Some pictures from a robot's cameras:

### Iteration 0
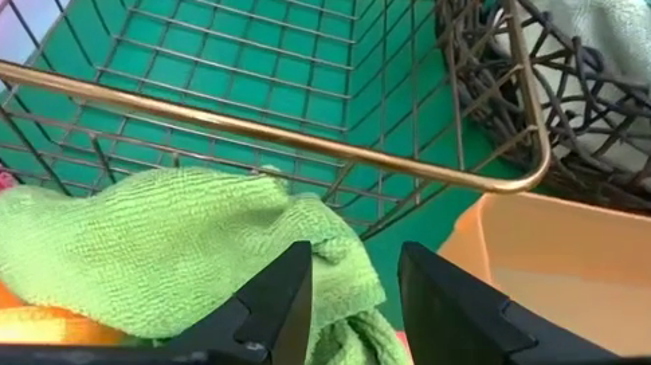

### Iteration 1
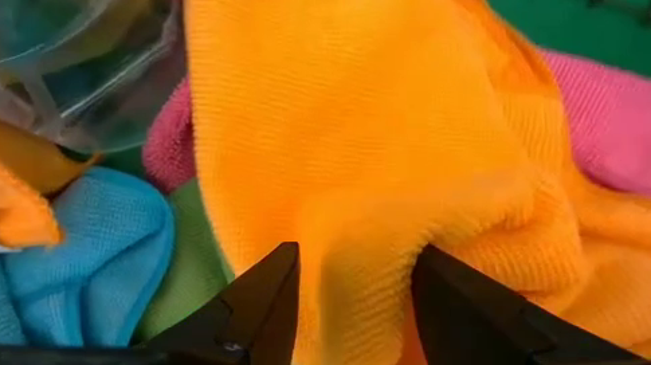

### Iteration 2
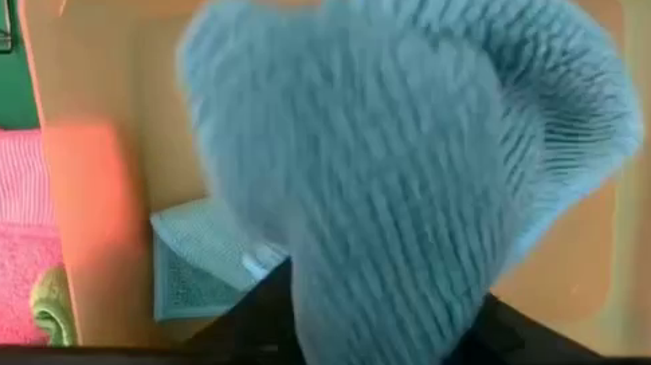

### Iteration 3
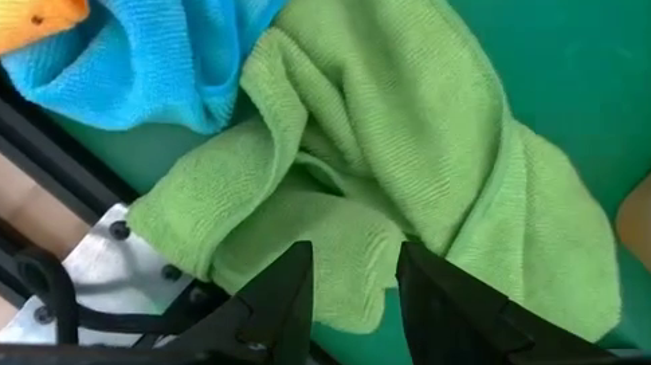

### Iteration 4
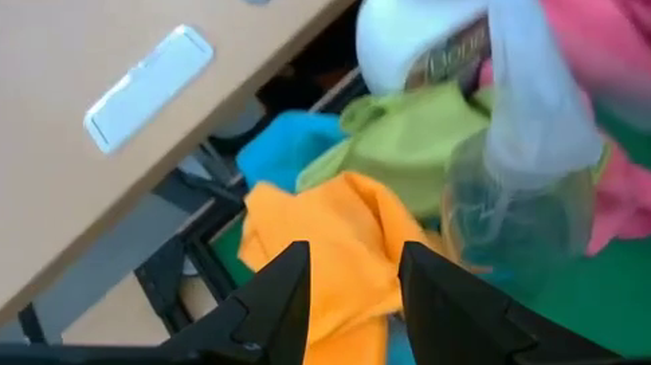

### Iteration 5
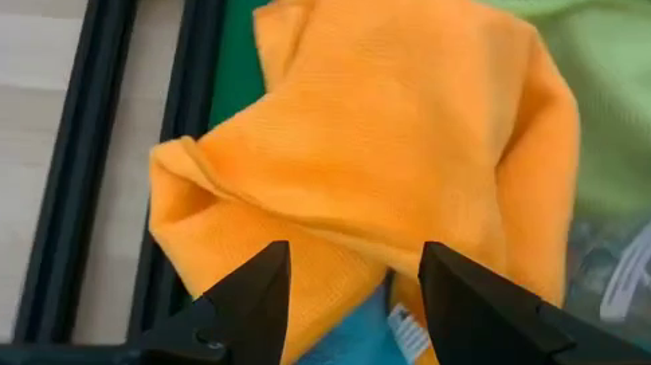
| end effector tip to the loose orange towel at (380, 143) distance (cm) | 6.0 |
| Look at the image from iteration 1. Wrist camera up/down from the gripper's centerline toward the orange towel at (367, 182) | up |
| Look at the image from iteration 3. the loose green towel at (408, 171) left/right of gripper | right |
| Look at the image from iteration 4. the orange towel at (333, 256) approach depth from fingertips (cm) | 16.9 |
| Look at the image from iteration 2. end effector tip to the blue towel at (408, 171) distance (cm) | 4.7 |
